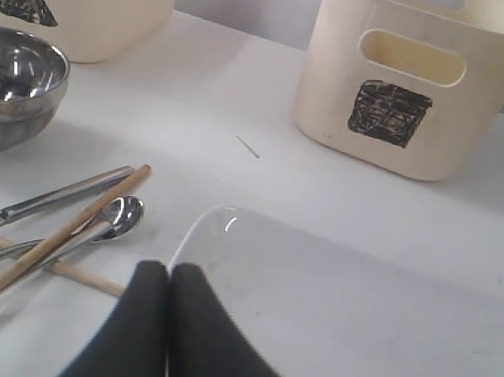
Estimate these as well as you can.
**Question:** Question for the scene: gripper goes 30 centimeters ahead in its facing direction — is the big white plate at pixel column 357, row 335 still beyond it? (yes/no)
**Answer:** no

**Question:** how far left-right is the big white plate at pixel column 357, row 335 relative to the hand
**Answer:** For the big white plate at pixel column 357, row 335: 11.3 centimeters to the right.

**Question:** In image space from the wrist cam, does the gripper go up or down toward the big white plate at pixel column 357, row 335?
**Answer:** Looks like down.

